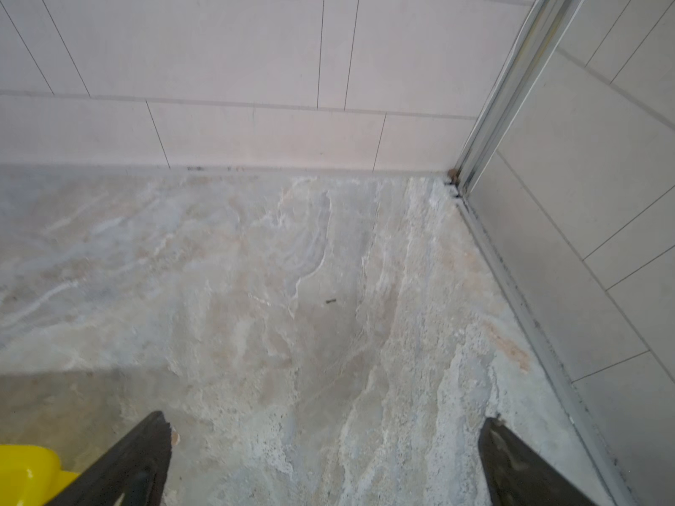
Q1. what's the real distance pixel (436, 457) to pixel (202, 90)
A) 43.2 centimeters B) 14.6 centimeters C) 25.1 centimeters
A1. A)

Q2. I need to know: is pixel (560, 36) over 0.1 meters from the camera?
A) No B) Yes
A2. B)

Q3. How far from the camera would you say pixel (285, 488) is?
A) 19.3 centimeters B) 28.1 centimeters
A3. A)

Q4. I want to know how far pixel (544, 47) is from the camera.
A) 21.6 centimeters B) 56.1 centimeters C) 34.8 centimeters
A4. C)

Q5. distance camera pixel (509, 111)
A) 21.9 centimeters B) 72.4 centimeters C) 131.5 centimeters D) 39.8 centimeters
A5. D)

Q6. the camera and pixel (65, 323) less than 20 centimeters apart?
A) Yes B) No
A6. B)

